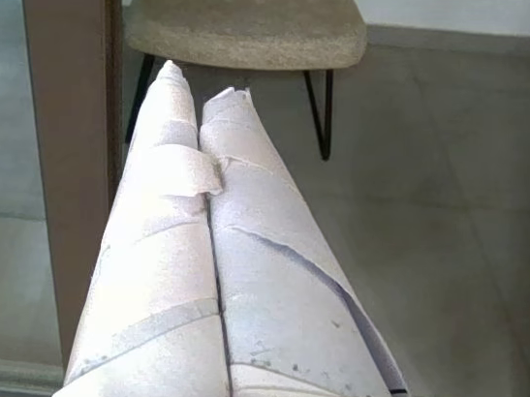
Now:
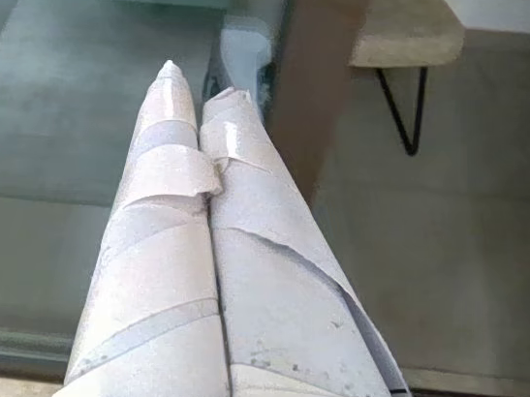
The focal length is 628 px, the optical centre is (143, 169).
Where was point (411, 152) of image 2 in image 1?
[325, 157]
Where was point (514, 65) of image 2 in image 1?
[445, 64]
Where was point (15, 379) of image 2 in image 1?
out of view
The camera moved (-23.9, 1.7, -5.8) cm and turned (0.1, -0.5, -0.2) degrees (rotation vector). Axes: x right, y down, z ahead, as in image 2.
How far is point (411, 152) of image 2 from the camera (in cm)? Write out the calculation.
Match in image 1: (325, 157)
Lens distortion: small
Without the rotation = (325, 157) rotated by (-0.1, 0.5, 0.2) degrees = (331, 159)
Disparity in x = 331 - 411 = -80 px
Pixels from centre = 331 - 143 = 188 px
Depth = (focal length * move right - pixels from centre * move ahead) / disparity = (628 * (-23.9) - 188 * (-5.8)) / (-80) = (-15009.2 - (-1090.4)) / (-80) = -13918.8 / (-80) = 174.0 cm
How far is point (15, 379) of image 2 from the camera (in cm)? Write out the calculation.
Match in image 1: out of view, so can't triangulate
Estimated depth ≈ 121.3 cm
